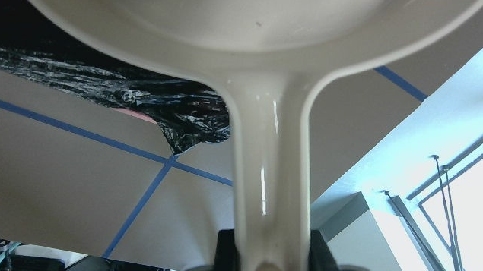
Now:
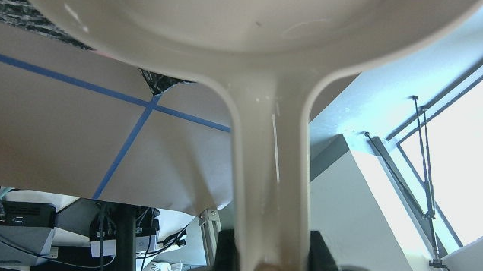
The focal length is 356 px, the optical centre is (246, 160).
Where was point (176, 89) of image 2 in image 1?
[197, 148]
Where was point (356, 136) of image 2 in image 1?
[375, 194]
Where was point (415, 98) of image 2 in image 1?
[436, 157]
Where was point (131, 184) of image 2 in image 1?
[143, 243]
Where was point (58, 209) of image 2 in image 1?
[66, 265]
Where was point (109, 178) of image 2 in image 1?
[122, 236]
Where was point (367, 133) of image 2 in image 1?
[386, 192]
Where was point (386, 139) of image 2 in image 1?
[407, 198]
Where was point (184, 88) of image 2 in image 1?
[204, 146]
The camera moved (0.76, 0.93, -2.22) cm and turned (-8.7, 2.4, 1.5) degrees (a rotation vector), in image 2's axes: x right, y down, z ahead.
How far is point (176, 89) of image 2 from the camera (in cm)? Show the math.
Same point in image 1: (197, 148)
Lens distortion: small
Without the rotation = (197, 148) rotated by (8.7, -2.4, -1.5) degrees = (180, 94)
Disparity in y = 94 - 89 = 5 px, too small to triangulate
Estimated depth ≈ 45.8 cm
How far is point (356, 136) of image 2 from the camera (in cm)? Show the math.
Same point in image 1: (375, 194)
Lens distortion: small
Without the rotation = (375, 194) rotated by (8.7, -2.4, -1.5) degrees = (358, 137)
Disparity in x = 358 - 356 = 2 px, too small to triangulate
Estimated depth ≈ 191.2 cm
